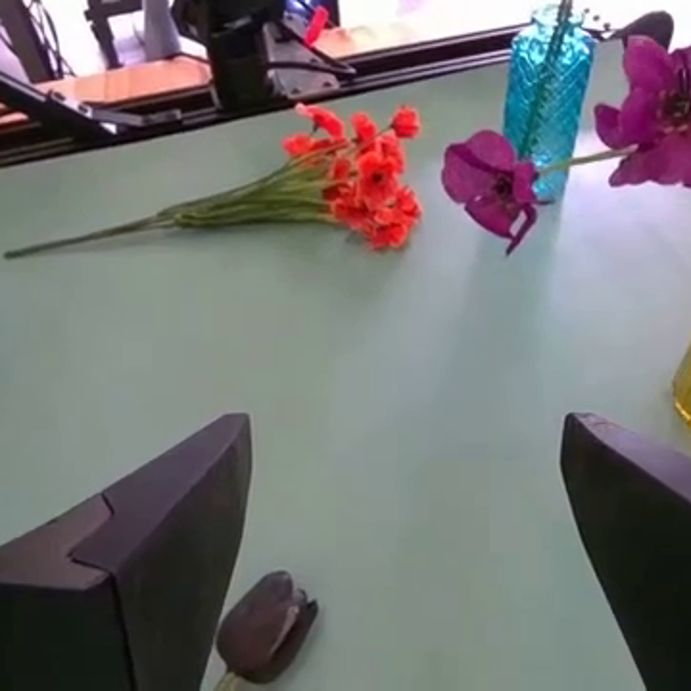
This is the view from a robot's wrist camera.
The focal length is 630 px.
### Approach-axis distance from fingertips to the dark bud at 265,624, please. Measure in inches. Answer in JSON.
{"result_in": 4.2}

### Does the dark bud at 265,624 lie left or right of the jaws? Answer in JSON.
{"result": "left"}

### In the robot's wrist image, does the tool tip move up or down to aim at the dark bud at 265,624? Answer in JSON.
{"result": "down"}

